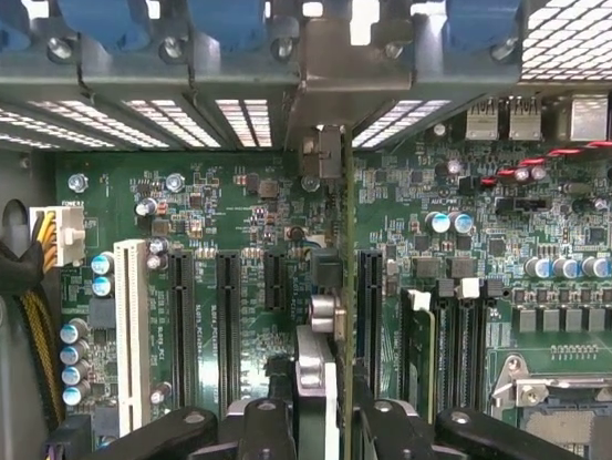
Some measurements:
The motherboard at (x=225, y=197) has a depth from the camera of 7.5 in.
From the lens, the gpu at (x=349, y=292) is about 4.9 in away.
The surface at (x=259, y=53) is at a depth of 3.1 in.
